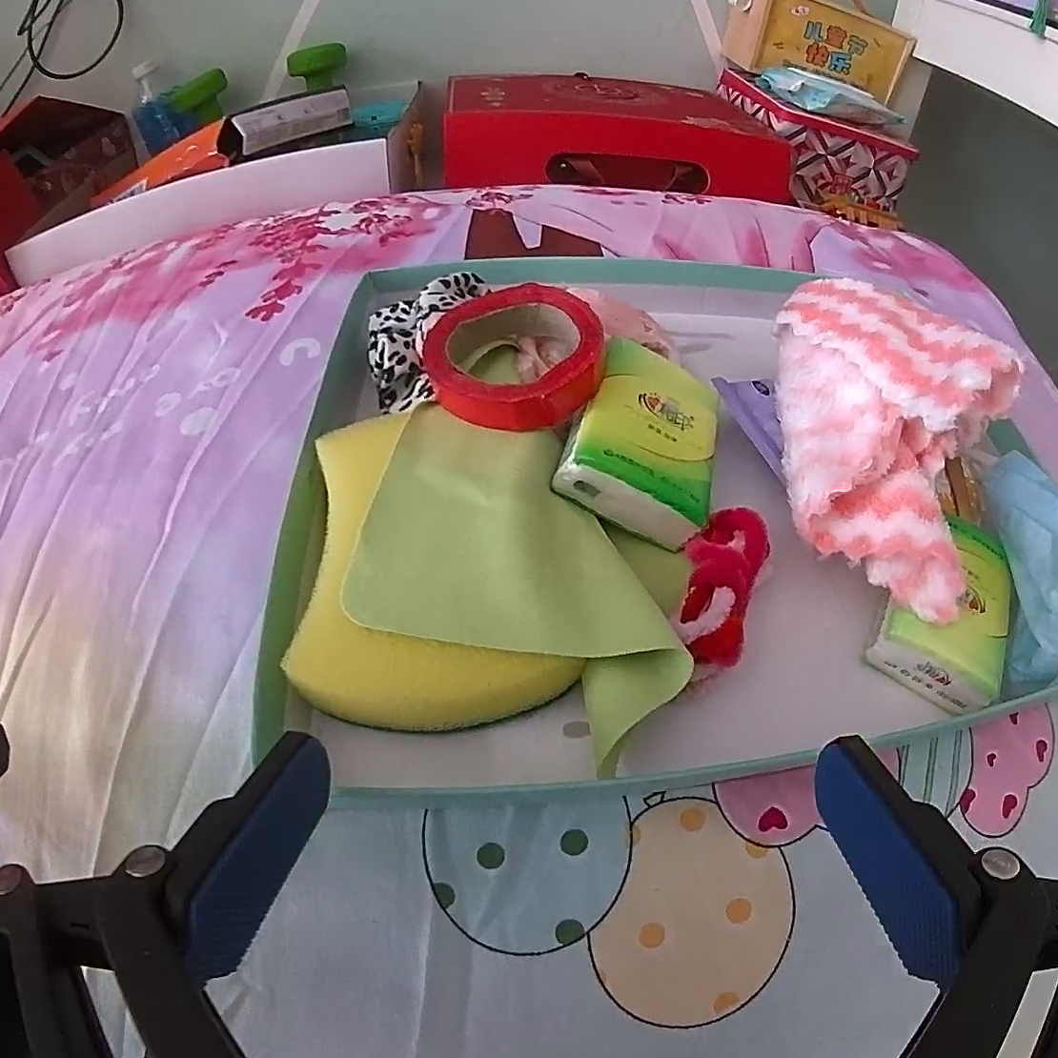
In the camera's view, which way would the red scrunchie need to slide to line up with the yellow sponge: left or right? left
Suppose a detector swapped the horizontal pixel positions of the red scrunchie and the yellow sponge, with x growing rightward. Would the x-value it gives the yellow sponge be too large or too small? too large
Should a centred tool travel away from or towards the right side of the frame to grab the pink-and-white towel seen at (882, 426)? towards
